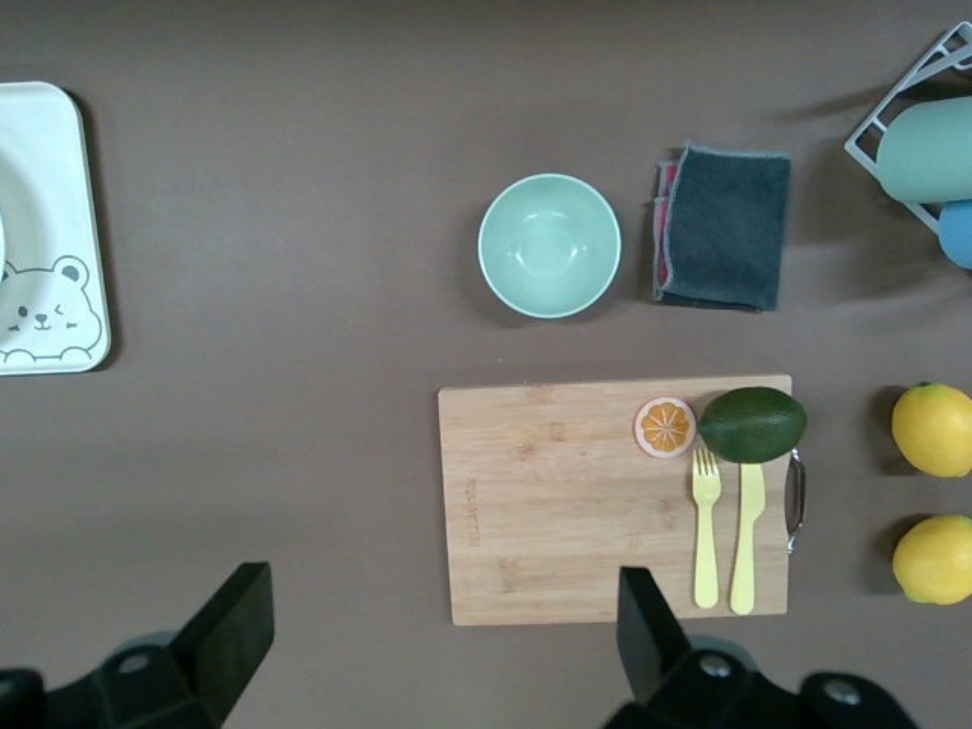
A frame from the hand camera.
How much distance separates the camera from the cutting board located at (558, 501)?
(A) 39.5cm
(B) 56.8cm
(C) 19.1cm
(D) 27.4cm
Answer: (B) 56.8cm
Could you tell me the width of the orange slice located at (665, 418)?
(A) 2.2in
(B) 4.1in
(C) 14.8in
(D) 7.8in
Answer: (A) 2.2in
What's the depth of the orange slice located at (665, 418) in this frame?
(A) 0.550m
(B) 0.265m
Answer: (A) 0.550m
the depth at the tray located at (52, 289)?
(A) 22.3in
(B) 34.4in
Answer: (A) 22.3in
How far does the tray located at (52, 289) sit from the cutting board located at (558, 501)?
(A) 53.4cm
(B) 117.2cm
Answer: (A) 53.4cm
